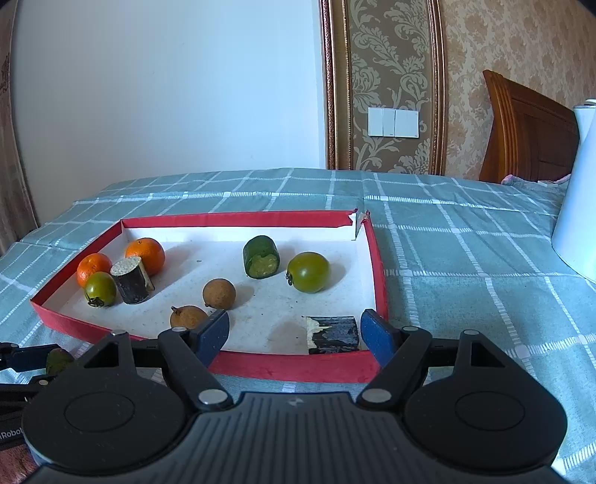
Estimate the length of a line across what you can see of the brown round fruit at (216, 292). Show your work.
Actual span ≈ 2.7 cm
Opposite edges: (203, 289), (235, 297)
Span in pixels = √((235 − 203)² + (297 − 289)²) = 33 px
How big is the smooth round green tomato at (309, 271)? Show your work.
Actual span ≈ 3.6 cm
Opposite edges: (287, 266), (329, 277)
Span in pixels = √((329 − 287)² + (277 − 266)²) = 43 px
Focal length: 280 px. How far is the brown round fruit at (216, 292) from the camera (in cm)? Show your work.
Depth = focal length × actual span ÷ span in pixels = 280 × 2.7 ÷ 33 = 22.9 cm
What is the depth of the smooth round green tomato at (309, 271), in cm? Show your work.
Depth = focal length × actual span ÷ span in pixels = 280 × 3.6 ÷ 43 = 23.4 cm
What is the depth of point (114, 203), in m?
0.517
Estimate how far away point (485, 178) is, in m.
0.872
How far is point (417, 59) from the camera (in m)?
0.661
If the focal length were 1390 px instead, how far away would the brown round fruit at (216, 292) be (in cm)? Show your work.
Depth = focal length × actual span ÷ span in pixels = 1390 × 2.7 ÷ 33 = 113.7 cm
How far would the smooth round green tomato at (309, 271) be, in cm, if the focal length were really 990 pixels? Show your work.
Depth = focal length × actual span ÷ span in pixels = 990 × 3.6 ÷ 43 = 82.9 cm
